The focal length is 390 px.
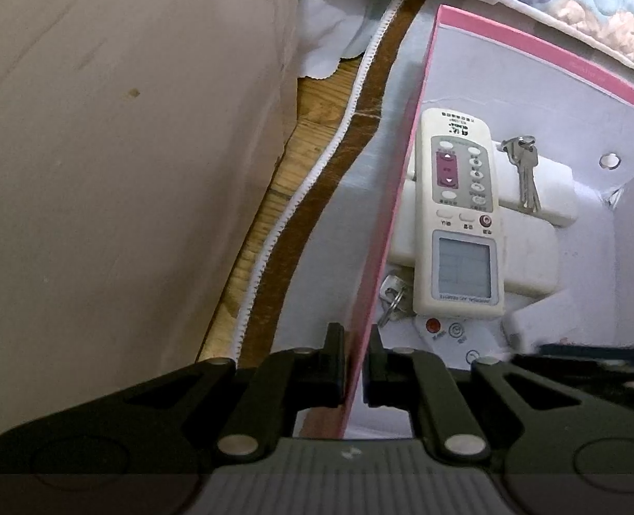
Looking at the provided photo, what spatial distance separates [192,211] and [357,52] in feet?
0.728

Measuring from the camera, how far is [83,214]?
0.088m

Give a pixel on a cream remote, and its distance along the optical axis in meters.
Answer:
(458, 213), 0.213 meters

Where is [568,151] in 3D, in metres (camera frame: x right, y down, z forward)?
(0.190, -0.080, 0.243)

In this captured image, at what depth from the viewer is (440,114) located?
0.239 meters

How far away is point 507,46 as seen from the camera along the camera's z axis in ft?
0.620

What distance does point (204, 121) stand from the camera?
0.137 m

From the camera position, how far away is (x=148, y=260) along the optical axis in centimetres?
13.3

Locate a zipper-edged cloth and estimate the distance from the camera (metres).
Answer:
[374, 93], 0.281 metres

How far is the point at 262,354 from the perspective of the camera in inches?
8.62

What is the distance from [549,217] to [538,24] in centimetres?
16.3

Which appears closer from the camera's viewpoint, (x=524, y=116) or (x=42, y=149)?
(x=42, y=149)

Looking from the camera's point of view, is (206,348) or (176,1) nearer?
(176,1)

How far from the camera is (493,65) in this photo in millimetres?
205

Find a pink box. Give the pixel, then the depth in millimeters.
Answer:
[552, 52], 179 millimeters

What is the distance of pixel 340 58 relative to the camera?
0.293 meters

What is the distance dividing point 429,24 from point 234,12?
206 mm

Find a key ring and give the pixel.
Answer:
(396,300)

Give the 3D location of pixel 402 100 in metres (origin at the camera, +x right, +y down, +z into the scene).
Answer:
(0.064, -0.118, 0.273)

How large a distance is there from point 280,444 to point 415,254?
0.165 m

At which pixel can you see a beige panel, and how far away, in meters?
(85,130), 0.078 meters

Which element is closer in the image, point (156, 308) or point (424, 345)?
point (156, 308)
